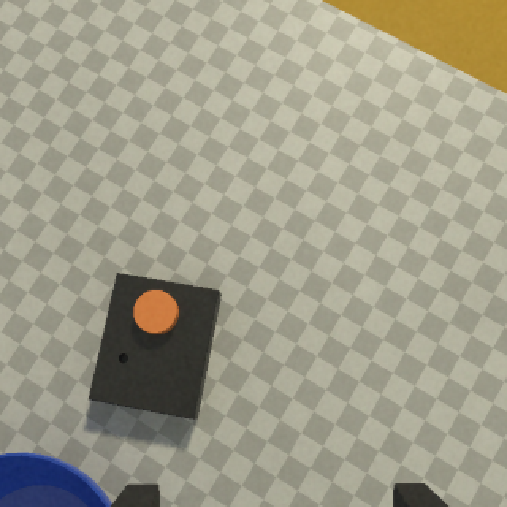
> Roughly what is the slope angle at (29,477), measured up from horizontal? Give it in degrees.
about 44°
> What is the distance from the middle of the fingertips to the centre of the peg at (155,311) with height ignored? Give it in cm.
about 9 centimeters
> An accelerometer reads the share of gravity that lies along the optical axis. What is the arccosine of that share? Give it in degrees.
about 14°
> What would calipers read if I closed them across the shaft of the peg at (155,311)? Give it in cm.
about 2 centimeters
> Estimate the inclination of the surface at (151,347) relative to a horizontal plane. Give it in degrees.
about 0°
